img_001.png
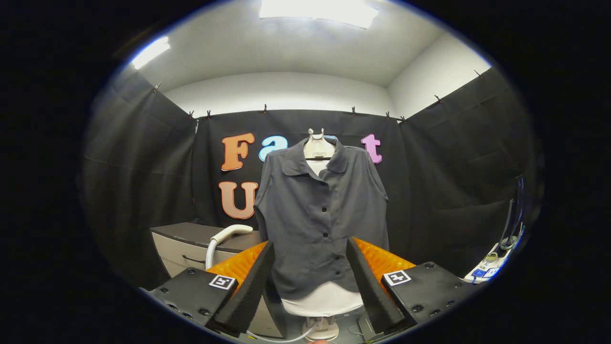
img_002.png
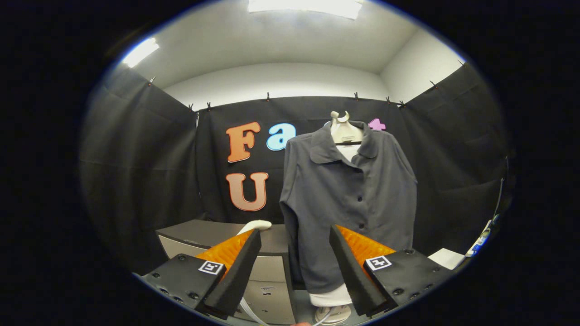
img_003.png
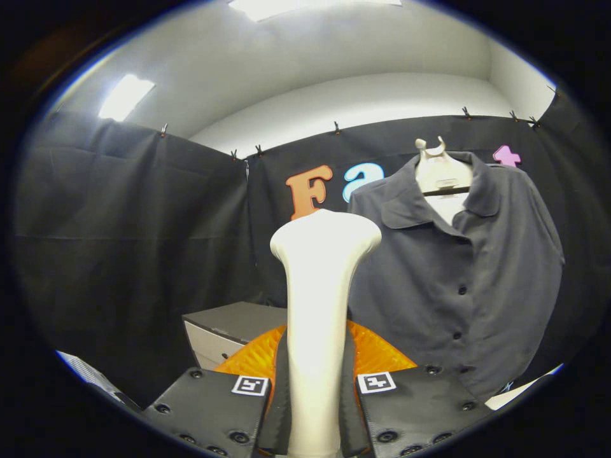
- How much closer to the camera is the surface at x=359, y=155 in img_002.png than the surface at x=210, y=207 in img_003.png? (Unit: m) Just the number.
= 0.654
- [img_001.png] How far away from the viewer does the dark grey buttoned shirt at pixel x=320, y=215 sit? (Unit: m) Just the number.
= 0.512
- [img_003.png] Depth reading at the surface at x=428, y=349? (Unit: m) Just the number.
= 0.270
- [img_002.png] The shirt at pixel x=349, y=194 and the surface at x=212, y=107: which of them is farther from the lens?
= surface at x=212, y=107
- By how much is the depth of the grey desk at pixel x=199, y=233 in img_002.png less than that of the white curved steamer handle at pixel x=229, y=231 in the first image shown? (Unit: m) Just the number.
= 0.100
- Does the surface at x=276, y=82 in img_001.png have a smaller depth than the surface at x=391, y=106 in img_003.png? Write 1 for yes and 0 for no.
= 0
